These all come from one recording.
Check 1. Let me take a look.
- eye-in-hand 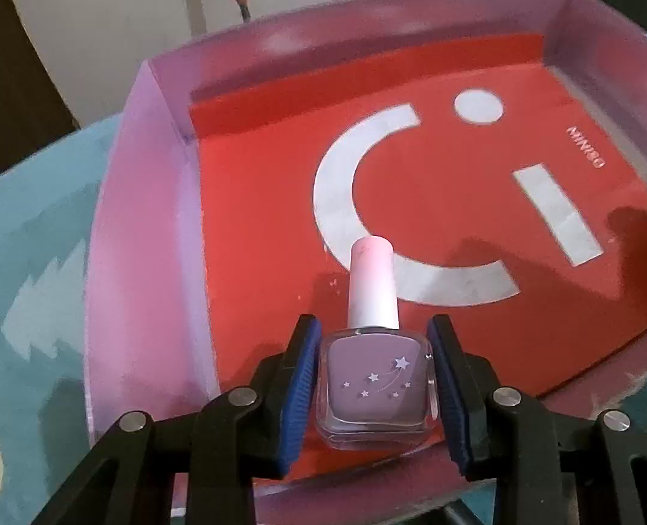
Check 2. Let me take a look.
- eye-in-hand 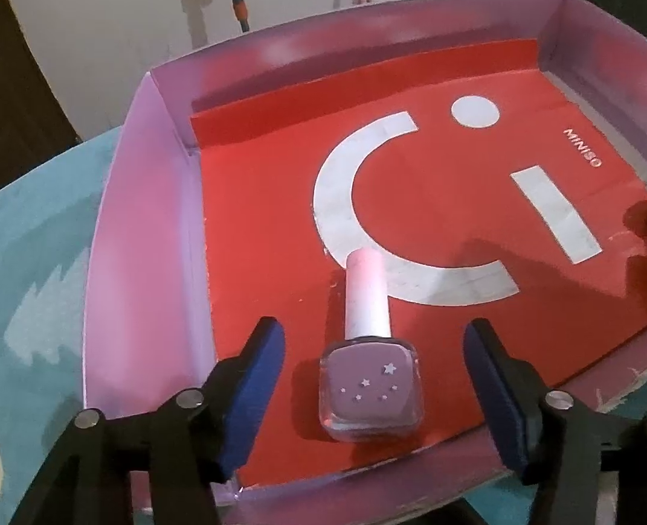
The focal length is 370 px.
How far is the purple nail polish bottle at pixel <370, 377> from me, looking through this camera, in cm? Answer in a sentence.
Relative to the camera, the purple nail polish bottle at pixel <370, 377> sits at a depth of 11.9 cm.
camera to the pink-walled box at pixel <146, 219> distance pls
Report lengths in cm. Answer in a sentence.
The distance from the camera to the pink-walled box at pixel <146, 219> is 15.4 cm.
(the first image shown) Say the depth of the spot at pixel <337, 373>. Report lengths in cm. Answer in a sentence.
The range from the camera to the spot at pixel <337, 373> is 10.3 cm.
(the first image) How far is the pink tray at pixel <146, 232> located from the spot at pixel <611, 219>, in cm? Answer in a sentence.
The distance of the pink tray at pixel <146, 232> from the spot at pixel <611, 219> is about 22.9 cm.
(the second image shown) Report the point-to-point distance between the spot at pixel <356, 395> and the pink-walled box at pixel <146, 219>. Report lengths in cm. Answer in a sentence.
The distance separating the spot at pixel <356, 395> and the pink-walled box at pixel <146, 219> is roughly 11.5 cm.
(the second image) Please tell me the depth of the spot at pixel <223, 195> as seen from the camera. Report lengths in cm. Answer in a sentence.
The spot at pixel <223, 195> sits 20.6 cm from the camera.
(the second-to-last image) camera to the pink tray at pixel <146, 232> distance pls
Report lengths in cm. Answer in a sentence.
From where the picture was taken, the pink tray at pixel <146, 232> is about 14.9 cm away.
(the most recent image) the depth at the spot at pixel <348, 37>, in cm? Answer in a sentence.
The camera sees the spot at pixel <348, 37> at a depth of 20.0 cm.
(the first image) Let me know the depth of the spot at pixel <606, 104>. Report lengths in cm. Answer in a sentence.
The photo places the spot at pixel <606, 104> at a depth of 19.7 cm.
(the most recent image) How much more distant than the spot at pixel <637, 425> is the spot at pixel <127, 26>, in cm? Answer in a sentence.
Seen from the camera, the spot at pixel <127, 26> lies further off than the spot at pixel <637, 425> by about 78.0 cm.
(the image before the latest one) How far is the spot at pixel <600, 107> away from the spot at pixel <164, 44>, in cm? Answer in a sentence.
The actual distance between the spot at pixel <600, 107> and the spot at pixel <164, 44> is close to 116.7 cm.
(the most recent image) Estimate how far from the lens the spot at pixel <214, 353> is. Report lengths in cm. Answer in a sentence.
The depth of the spot at pixel <214, 353> is 15.7 cm.
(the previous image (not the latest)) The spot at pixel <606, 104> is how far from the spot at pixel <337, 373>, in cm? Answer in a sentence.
The distance from the spot at pixel <337, 373> to the spot at pixel <606, 104> is 26.7 cm.
